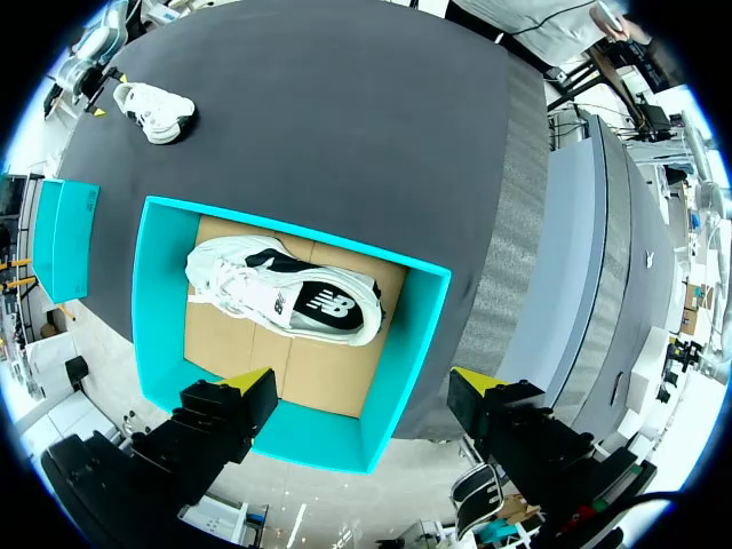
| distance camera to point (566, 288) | 54.4 centimeters |
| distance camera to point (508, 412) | 6.6 centimeters |
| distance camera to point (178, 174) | 31.7 centimeters |
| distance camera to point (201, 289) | 25.3 centimeters |
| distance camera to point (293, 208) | 34.5 centimeters |
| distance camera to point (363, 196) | 35.1 centimeters |
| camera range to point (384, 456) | 129.4 centimeters |
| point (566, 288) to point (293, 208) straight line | 76.3 centimeters |
